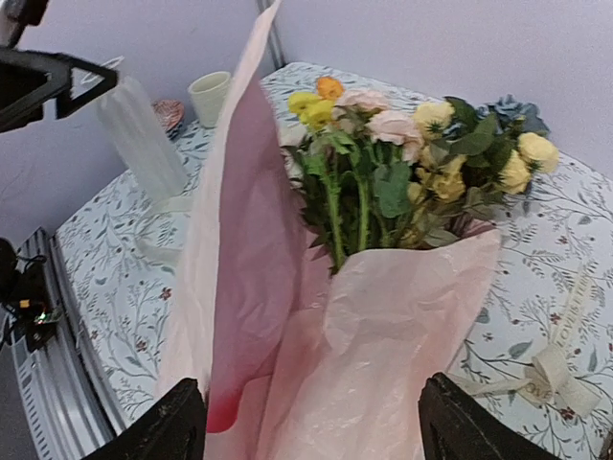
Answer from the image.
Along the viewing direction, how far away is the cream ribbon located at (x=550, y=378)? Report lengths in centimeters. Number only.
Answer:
21.1
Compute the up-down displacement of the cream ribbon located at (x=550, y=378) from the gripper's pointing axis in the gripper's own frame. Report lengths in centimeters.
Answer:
down: 12.2
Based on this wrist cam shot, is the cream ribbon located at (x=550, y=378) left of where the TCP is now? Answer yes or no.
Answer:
No
